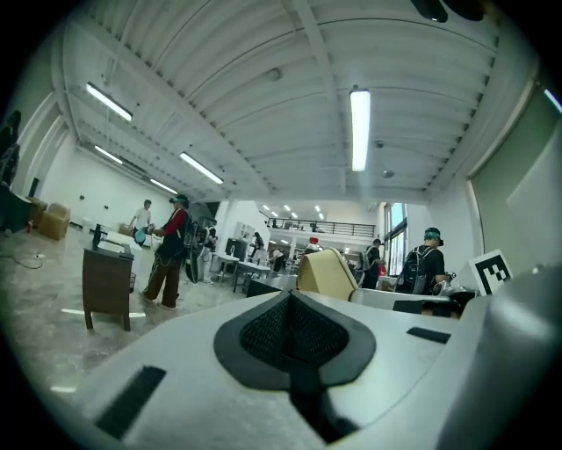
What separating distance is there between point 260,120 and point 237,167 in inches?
57.41

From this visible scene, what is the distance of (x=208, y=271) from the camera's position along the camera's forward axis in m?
3.08

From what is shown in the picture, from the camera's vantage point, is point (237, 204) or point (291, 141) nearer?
point (291, 141)

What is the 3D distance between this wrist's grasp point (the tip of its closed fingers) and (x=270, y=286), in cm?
25.6

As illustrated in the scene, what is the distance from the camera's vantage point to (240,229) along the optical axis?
13.726ft

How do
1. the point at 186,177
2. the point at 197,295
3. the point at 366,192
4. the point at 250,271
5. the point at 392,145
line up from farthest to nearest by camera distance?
the point at 186,177 → the point at 250,271 → the point at 366,192 → the point at 197,295 → the point at 392,145

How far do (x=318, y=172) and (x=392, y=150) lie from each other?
4.641 ft

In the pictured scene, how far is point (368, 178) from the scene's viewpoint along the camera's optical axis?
2344mm

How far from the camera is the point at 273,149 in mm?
2204

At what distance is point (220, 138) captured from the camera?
2.00m

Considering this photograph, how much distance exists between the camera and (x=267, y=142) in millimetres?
2054

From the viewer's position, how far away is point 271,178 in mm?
3170

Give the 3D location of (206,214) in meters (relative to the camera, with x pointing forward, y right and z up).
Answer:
(4.937, -3.137, 0.423)

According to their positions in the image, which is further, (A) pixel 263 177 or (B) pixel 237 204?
(B) pixel 237 204

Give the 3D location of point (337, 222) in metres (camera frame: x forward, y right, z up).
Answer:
(4.562, 1.923, 0.058)

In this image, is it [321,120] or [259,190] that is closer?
[321,120]

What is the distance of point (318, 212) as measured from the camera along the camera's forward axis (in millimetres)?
4531

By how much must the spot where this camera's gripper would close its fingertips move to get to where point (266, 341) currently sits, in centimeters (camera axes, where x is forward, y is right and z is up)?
(-4.1, -1.9, -2.2)

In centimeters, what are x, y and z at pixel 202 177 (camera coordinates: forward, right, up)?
(353.9, -247.8, 141.3)

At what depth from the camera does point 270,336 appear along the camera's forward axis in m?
0.07

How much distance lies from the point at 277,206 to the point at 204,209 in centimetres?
303.7

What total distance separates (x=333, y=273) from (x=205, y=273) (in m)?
3.77

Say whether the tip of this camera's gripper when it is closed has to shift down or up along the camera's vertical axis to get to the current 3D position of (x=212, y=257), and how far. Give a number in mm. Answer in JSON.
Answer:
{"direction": "down", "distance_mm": 850}

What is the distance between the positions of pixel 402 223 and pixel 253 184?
198.06 inches

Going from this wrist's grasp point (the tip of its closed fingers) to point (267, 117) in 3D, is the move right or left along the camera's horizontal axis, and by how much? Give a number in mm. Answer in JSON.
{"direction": "left", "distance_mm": 242}

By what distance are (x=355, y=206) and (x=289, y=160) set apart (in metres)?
3.26

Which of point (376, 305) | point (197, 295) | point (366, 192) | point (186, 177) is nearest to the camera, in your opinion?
point (376, 305)
